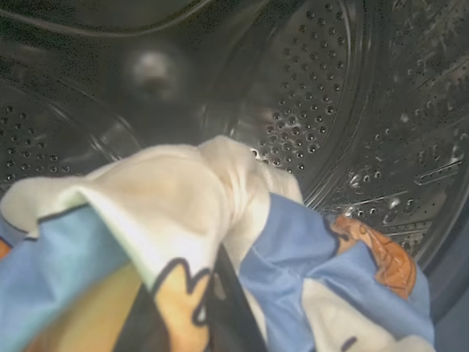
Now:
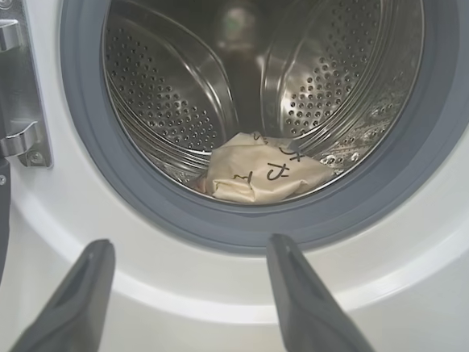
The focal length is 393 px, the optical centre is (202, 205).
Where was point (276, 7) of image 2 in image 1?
[206, 49]
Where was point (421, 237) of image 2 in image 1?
out of view
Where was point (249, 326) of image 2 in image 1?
out of view
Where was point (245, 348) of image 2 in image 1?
out of view
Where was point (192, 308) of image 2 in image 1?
out of view
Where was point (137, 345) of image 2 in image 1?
out of view
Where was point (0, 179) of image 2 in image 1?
out of view
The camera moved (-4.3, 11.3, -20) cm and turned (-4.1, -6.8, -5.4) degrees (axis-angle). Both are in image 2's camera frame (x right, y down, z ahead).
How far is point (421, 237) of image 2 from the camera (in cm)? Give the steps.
Match in image 1: out of view, so can't triangulate
Estimated depth ≈ 39.1 cm
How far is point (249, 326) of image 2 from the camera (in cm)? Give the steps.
Match in image 1: out of view, so can't triangulate
Estimated depth ≈ 43.3 cm
